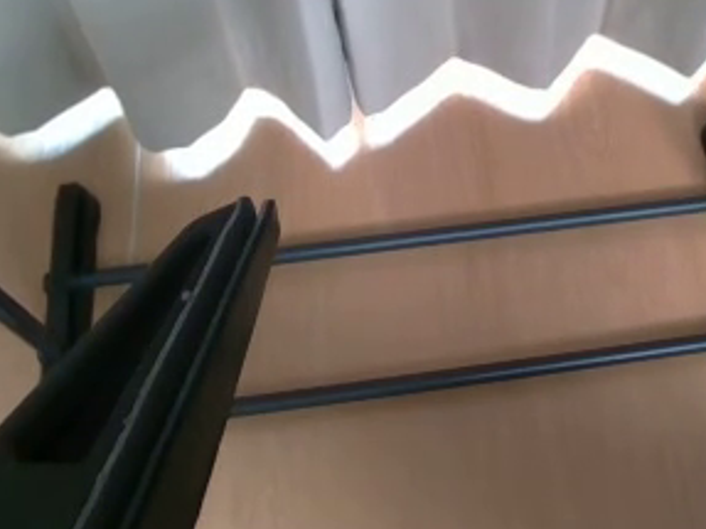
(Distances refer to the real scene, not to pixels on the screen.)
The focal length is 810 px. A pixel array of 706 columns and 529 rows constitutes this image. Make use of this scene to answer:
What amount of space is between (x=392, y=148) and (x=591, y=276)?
289mm

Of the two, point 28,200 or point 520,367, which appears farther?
point 28,200

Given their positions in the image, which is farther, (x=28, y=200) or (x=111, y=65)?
(x=28, y=200)

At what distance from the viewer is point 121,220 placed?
976mm

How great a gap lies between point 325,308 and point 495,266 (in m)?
0.191

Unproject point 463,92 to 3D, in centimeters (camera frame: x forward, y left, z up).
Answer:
(99.0, -13.9, 21.6)

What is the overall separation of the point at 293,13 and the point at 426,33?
0.170m

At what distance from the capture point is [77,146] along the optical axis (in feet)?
3.382

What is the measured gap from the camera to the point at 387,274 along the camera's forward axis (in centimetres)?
89.8

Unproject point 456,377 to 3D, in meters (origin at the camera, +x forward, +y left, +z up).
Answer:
(0.817, -0.107, -0.115)

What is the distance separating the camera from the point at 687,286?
2.751 ft

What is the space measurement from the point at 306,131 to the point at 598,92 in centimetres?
37.0

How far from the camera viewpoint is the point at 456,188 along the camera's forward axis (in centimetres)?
93.9

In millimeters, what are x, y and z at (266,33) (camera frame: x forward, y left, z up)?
(852, 86, 240)

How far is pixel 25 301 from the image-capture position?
93.6 centimetres

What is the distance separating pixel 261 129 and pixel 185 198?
0.412 ft

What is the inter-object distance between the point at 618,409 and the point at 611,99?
1.333 ft

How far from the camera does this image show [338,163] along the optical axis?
978 mm

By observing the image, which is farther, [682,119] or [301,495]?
[682,119]

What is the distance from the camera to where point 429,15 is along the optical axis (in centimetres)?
86.8

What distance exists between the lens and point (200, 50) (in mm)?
886
